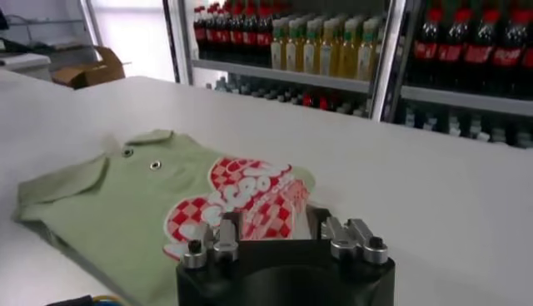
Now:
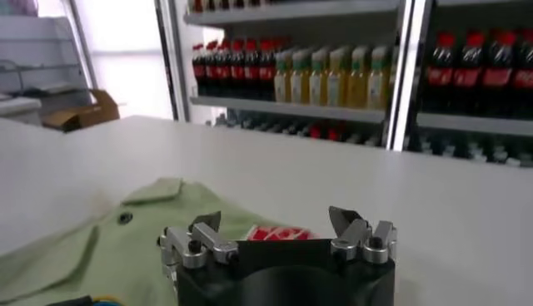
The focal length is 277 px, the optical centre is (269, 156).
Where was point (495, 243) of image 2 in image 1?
[382, 195]
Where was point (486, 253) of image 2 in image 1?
[373, 201]
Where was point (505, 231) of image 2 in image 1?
[394, 188]
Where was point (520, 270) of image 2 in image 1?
[388, 211]
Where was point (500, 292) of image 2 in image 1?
[368, 223]
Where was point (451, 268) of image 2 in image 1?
[344, 208]
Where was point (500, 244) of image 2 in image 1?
[385, 196]
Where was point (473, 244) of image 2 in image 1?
[366, 196]
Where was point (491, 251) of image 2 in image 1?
[377, 200]
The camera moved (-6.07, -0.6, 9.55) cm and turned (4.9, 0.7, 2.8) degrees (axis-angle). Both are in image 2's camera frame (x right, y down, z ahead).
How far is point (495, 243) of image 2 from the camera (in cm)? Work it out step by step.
Same point in image 1: (382, 195)
Lens distortion: small
Corrected for the turn = (382, 195) rotated by (-4.9, -0.7, -2.8) degrees = (382, 214)
Shift in x = 382 - 495 = -113 px
Pixels from centre = 382 - 269 = 113 px
Depth = (focal length × move right - pixels from centre × move ahead) / shift = (277 × (-6.07) - 113 × 9.55) / (-113) = (-1681.39 - 1079.15) / (-113) = -2760.54 / (-113) = 24.4 cm
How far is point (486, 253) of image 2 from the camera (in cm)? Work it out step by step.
Same point in image 1: (373, 201)
Lens distortion: small
Corrected for the turn = (373, 201) rotated by (-4.9, -0.7, -2.8) degrees = (374, 220)
Shift in x = 374 - 486 = -112 px
Pixels from centre = 374 - 269 = 105 px
Depth = (focal length × move right - pixels from centre × move ahead) / shift = (277 × (-6.07) - 105 × 9.55) / (-112) = (-1681.39 - 1002.75) / (-112) = -2684.14 / (-112) = 24.0 cm
